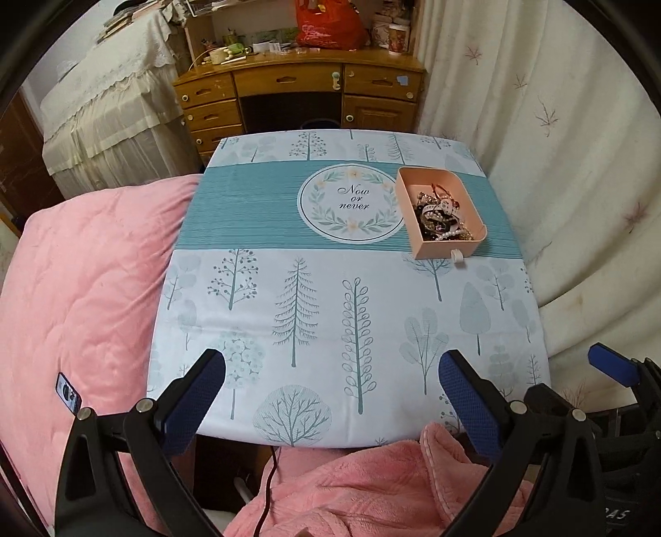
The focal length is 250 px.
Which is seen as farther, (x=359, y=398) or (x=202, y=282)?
(x=202, y=282)

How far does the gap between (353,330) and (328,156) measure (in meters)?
0.377

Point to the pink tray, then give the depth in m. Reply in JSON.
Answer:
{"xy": [450, 248], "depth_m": 0.364}

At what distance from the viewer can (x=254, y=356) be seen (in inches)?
12.85

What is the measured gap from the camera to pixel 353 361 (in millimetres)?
323

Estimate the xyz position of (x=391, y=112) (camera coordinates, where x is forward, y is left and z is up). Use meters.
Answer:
(0.954, -0.285, 0.770)

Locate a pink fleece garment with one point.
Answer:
[372, 488]

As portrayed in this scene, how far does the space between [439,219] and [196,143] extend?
1.376 metres

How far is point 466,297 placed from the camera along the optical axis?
0.360m

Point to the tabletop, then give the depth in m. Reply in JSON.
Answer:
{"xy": [331, 314], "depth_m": 0.352}

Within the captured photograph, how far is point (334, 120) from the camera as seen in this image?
1.311 m

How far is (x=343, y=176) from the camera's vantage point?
47.6 cm

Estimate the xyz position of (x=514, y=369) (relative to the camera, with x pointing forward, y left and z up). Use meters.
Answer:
(0.303, -0.290, -0.141)

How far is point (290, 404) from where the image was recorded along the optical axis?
29.8cm

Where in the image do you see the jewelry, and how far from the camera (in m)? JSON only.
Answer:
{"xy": [438, 217], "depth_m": 0.404}

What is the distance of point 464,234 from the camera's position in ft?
1.296

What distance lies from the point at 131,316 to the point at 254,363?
0.422 meters

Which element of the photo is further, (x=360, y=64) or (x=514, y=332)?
(x=360, y=64)

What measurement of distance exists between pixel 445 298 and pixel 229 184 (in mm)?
464

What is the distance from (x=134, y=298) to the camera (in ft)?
1.659

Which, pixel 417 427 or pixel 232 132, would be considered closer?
pixel 417 427
